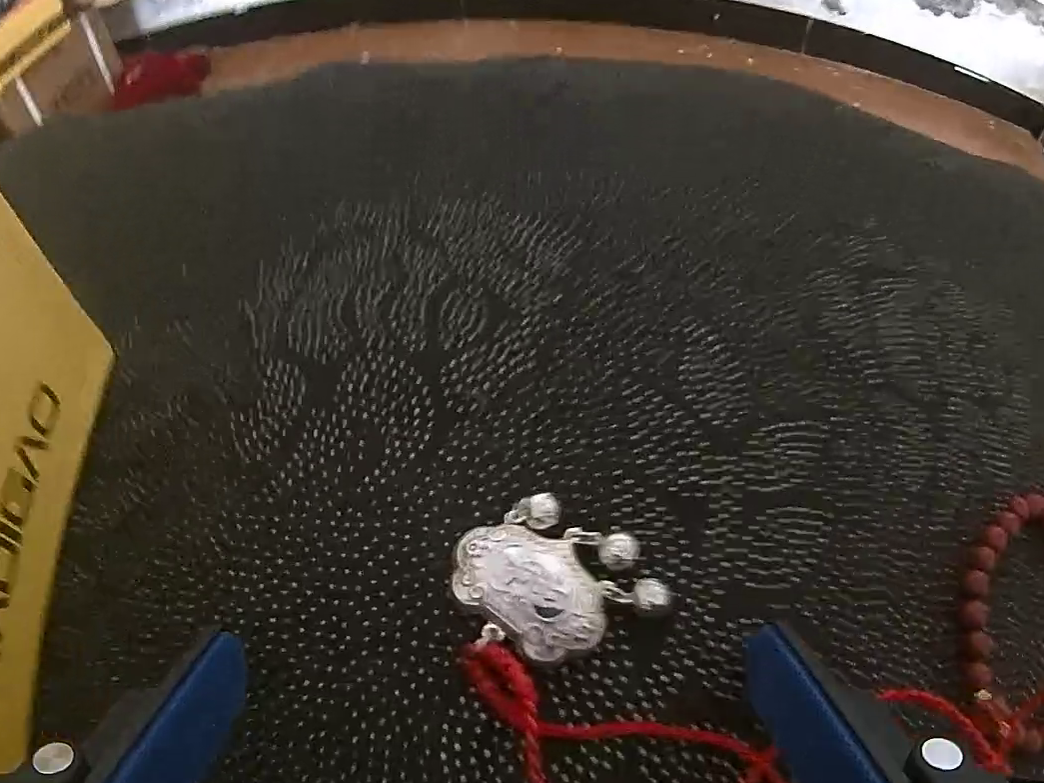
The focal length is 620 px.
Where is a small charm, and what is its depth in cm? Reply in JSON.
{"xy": [533, 587], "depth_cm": 11.6}
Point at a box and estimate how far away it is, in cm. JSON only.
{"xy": [73, 81], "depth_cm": 86.0}
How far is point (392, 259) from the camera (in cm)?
16.4
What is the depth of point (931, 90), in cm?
103.6
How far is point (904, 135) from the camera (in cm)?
20.2
